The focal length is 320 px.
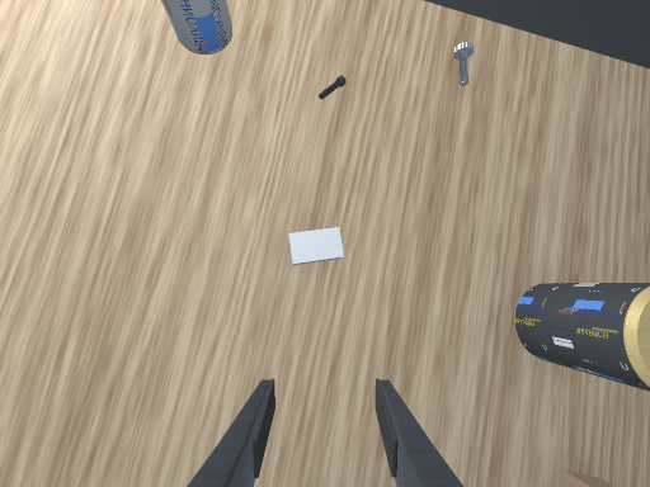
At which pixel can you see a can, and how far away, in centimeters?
[589,327], 23.0 centimeters

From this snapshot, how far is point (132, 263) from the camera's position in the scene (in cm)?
27.6

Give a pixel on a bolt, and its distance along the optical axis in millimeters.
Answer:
[333,86], 311 millimeters

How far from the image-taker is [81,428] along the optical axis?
256 millimetres

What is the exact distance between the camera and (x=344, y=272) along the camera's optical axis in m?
0.297

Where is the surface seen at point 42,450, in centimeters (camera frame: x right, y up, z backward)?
(-22.2, -16.3, -25.1)

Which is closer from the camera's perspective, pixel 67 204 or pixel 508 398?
pixel 67 204

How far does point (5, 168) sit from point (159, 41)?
6.90 inches

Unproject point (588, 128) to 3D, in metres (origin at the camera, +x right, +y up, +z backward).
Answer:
(0.287, 0.125, -0.348)

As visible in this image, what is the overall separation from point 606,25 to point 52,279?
1.746 metres

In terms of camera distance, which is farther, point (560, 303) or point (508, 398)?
point (508, 398)

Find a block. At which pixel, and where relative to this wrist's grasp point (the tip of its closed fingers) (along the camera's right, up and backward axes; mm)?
[315, 245], offset (-8, 58, -147)

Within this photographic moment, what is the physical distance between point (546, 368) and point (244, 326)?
28.9cm

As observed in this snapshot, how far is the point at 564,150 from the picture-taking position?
1.119 feet

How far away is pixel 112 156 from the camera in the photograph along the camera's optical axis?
0.285 m

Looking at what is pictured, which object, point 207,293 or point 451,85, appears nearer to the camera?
point 207,293

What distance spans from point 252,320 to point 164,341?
0.074 m

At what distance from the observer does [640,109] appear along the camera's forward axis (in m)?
0.359

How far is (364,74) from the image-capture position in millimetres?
325

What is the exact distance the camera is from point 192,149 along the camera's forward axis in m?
0.294
